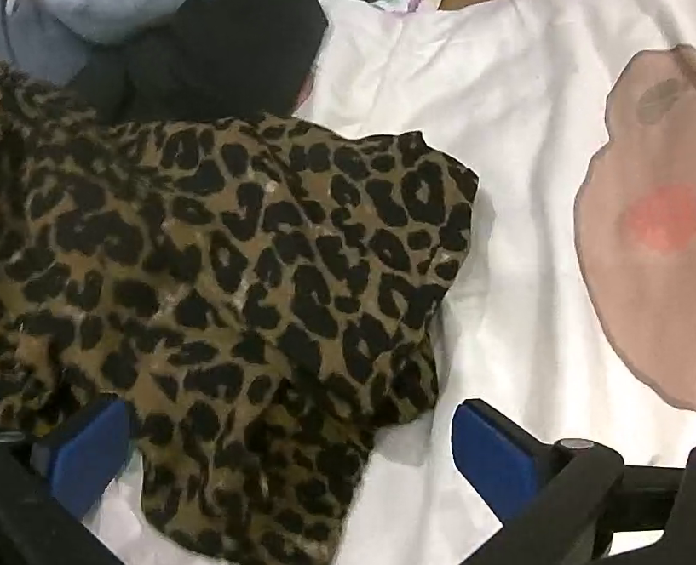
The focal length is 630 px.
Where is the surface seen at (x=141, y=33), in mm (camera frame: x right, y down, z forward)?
(-164, -200, 460)

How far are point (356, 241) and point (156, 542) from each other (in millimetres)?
196

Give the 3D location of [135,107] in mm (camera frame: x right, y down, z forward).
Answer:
(-162, -133, 450)

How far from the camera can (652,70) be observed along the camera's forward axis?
0.926 ft

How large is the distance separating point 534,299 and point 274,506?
0.138 meters

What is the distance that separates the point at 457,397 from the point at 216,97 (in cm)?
25.4

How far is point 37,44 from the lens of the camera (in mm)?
496

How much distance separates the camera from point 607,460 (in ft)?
0.283

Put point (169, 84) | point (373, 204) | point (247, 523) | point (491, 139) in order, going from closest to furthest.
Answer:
point (247, 523)
point (373, 204)
point (491, 139)
point (169, 84)

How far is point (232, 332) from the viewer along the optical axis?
24.2cm

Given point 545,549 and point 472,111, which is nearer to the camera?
point 545,549

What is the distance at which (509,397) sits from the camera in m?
0.244

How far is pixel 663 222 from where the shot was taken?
0.241 meters

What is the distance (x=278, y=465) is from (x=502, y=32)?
29.0cm

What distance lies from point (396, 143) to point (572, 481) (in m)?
0.246

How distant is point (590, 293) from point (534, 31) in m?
0.189

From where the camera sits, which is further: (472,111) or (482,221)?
(472,111)

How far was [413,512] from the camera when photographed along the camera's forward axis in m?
0.241

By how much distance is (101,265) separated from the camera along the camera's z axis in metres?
0.247

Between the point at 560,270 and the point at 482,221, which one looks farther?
the point at 482,221

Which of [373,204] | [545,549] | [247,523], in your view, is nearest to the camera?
[545,549]

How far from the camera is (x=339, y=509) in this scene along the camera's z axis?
0.260 meters

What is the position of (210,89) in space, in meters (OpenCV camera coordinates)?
(-0.090, -0.127, 0.396)
